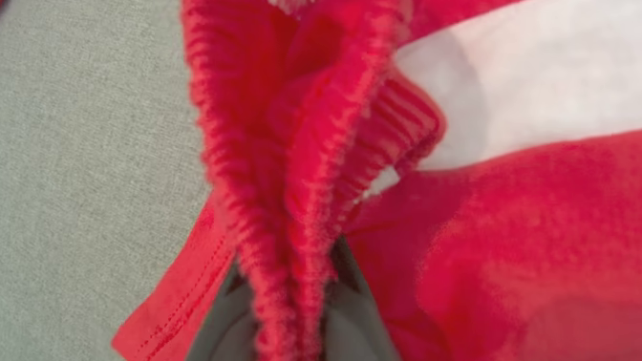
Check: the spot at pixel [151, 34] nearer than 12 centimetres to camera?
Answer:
no
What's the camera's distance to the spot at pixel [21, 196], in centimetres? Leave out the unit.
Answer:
25.2
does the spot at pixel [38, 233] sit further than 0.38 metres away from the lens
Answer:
no
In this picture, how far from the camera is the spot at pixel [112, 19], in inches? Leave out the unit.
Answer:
9.5
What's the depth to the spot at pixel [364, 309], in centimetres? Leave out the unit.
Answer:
7.5
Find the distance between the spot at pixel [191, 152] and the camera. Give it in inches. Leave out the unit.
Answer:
7.7
